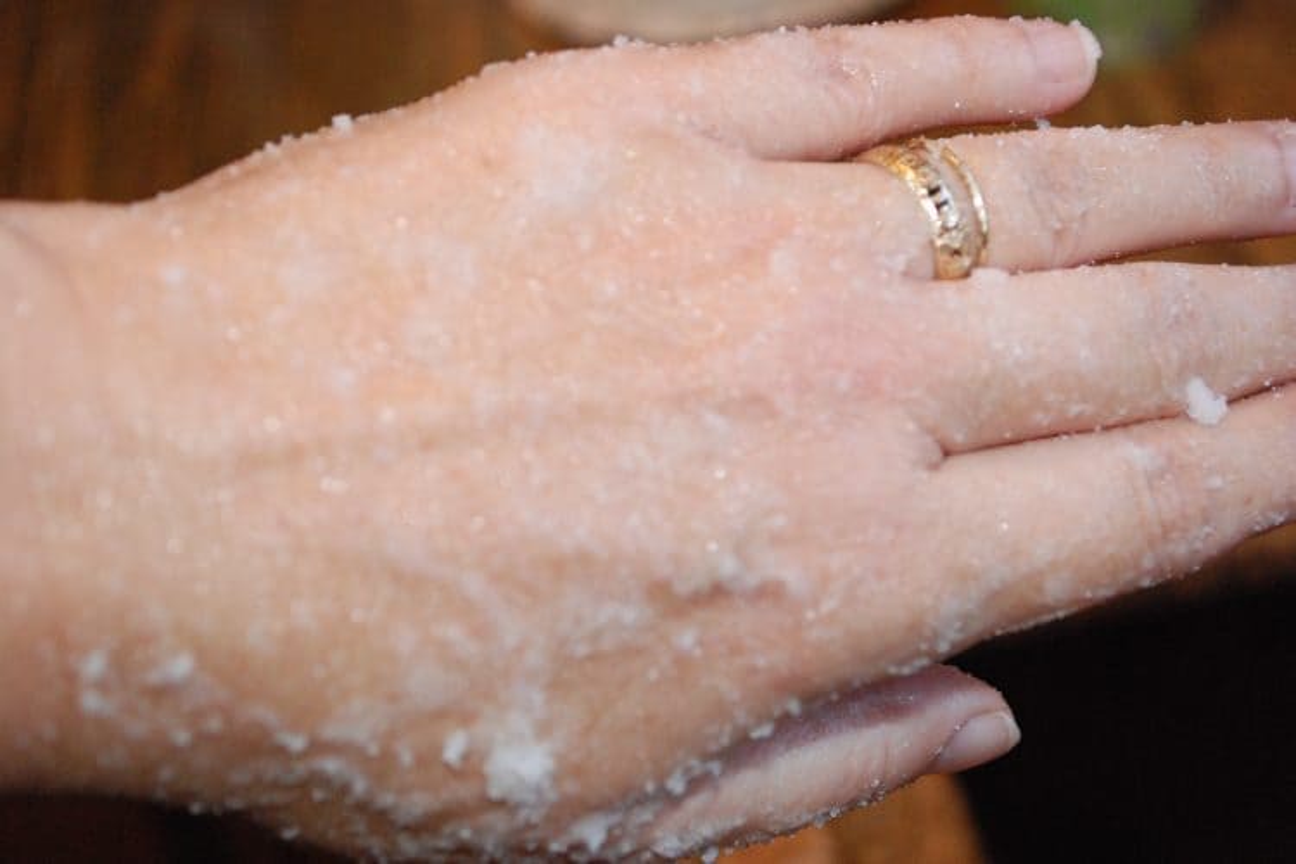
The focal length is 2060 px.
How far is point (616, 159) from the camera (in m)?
0.255
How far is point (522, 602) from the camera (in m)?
0.239
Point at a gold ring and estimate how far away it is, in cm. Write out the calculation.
Pixel: (940, 201)
Edges: (904, 144), (980, 263)
Apparent size = √((980 − 904)² + (263 − 144)²) = 141 px
Actual size ≈ 1.8 cm
Depth = focal length × actual size / apparent size = 2060 × 1.8 / 141 = 26.3 cm
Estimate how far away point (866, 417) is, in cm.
24.9
